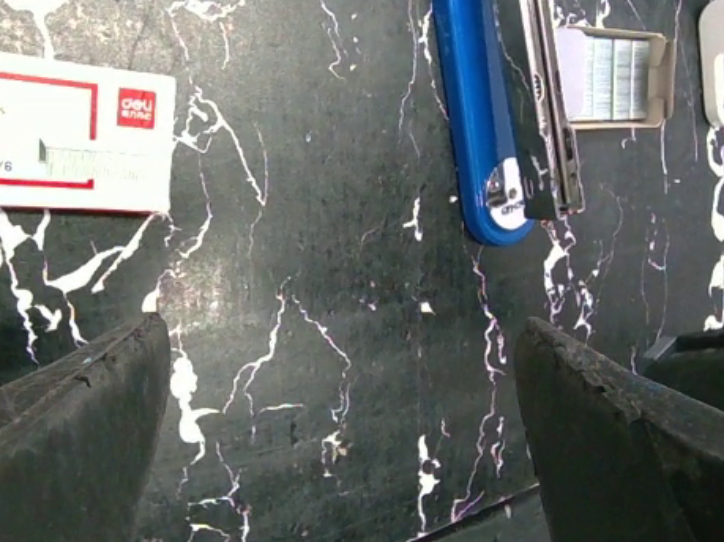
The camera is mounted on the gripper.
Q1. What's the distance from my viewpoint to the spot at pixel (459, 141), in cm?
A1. It's 25.6 cm away.

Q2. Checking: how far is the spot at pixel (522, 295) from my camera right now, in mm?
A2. Roughly 294 mm.

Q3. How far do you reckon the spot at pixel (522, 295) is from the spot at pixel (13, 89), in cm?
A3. Best guess: 21.0 cm.

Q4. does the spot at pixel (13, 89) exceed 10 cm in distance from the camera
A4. Yes.

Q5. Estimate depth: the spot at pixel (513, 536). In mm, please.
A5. Depth: 320 mm.

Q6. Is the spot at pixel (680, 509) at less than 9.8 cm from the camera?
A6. Yes.

